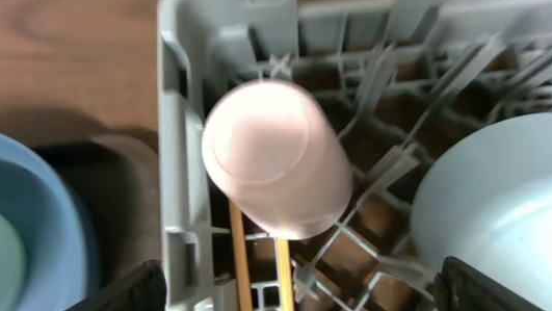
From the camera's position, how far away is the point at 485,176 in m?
0.141

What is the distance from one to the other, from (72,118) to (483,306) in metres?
0.300

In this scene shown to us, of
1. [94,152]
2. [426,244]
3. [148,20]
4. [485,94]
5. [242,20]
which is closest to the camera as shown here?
[426,244]

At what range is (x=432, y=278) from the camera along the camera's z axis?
0.138 m

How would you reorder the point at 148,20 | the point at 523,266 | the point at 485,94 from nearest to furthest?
1. the point at 523,266
2. the point at 485,94
3. the point at 148,20

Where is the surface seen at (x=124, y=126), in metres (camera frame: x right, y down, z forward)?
(-0.119, -0.023, 0.272)

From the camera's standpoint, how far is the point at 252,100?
0.507ft

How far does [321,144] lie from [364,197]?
3.78 inches

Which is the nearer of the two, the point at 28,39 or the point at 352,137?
the point at 352,137

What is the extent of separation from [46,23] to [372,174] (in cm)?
30.2

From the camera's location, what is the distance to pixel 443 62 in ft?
0.800

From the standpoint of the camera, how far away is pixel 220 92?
0.797 ft

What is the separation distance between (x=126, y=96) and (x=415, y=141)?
8.94 inches

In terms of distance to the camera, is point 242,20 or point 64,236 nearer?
point 242,20

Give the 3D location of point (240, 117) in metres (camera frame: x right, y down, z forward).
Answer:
(-0.015, -0.017, 0.153)

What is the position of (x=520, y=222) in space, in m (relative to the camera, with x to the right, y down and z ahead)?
(0.097, 0.026, 0.127)

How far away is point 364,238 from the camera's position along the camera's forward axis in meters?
0.231

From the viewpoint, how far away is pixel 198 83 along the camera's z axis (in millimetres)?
200

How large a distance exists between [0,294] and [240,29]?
0.732ft

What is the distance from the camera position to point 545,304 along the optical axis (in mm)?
134

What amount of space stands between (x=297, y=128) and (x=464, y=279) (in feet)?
0.285

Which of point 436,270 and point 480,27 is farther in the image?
point 480,27

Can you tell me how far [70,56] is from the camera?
0.293m
